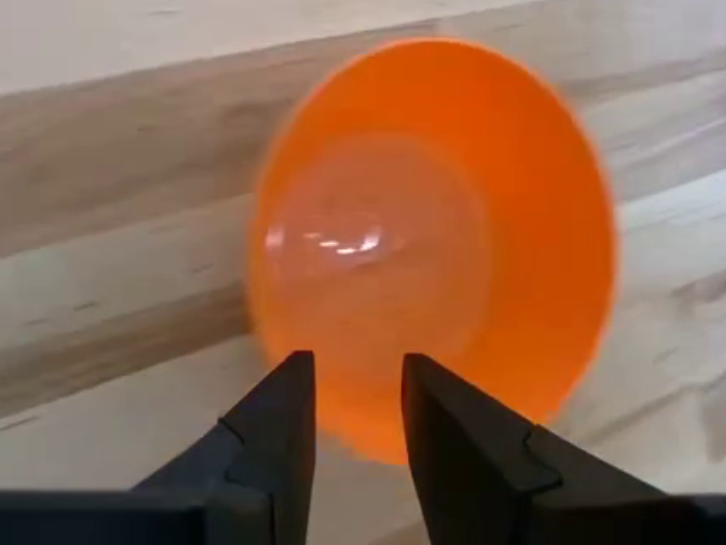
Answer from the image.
From the look of it, the glossy orange-red round bowl at <431, 245> is 8.1 inches from the camera.
Going straight from the glossy orange-red round bowl at <431, 245> to pixel <241, 55> covers 3.6 inches.
The estimated depth of pixel <513, 212> from the camera is 8.0 inches.
